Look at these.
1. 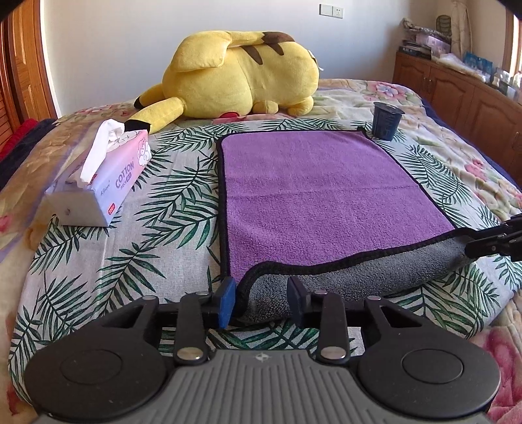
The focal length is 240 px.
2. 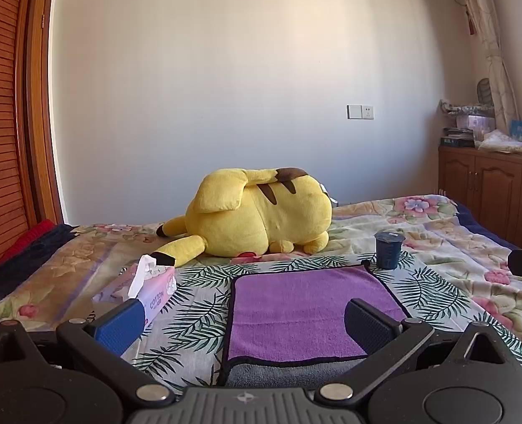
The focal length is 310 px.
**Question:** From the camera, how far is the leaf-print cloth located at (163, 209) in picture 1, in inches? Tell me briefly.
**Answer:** 10.3 inches.

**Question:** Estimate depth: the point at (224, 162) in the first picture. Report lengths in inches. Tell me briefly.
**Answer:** 12.8 inches or so.

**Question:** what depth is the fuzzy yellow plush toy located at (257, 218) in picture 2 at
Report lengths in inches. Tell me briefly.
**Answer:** 30.7 inches.

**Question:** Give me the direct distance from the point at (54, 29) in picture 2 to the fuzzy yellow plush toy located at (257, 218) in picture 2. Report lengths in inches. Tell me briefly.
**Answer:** approx 77.2 inches

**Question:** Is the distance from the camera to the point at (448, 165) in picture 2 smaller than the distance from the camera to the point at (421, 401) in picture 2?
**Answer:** nope

